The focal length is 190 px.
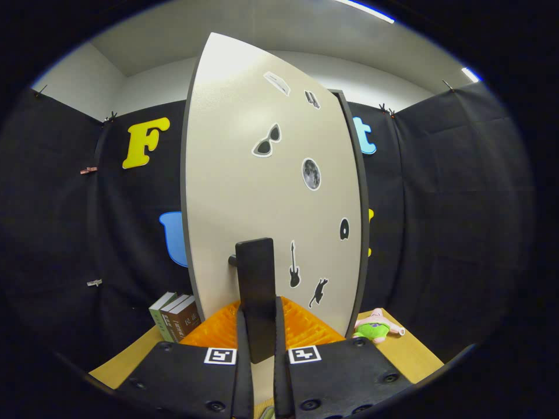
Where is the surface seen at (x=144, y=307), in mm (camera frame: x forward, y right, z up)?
(630, -639, -542)

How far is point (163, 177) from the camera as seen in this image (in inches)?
27.08

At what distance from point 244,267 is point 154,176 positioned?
782 mm

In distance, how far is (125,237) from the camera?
0.638 metres

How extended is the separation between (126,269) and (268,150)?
2.997 feet

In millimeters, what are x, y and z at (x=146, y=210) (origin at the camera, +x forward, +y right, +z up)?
(669, -560, 2)

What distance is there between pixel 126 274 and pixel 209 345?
91.5 cm

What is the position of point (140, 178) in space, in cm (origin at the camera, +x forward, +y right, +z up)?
(66.7, -60.5, 16.6)

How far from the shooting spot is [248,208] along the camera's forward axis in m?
0.157

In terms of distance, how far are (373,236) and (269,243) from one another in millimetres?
805

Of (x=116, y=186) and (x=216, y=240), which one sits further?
(x=116, y=186)

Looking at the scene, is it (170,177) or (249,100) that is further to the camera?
(170,177)

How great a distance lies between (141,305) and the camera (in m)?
0.627

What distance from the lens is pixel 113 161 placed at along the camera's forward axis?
63.4 cm

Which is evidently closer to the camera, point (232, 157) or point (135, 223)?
point (232, 157)

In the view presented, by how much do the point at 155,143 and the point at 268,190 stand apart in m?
0.801

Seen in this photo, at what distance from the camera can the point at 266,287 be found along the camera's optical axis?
0.436 feet

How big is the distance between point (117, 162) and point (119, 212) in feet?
0.914

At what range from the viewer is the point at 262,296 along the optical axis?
0.129 meters

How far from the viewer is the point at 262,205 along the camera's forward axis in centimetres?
16.6

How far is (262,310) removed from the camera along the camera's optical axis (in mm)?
128
